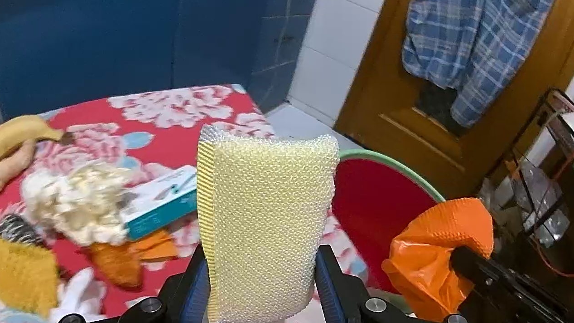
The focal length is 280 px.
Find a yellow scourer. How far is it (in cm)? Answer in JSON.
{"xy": [263, 193], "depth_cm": 10.0}
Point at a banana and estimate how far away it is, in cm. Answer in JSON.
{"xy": [32, 129], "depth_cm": 25.0}
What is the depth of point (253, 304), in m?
0.111
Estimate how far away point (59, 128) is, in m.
0.291
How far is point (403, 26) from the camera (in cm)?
90.7
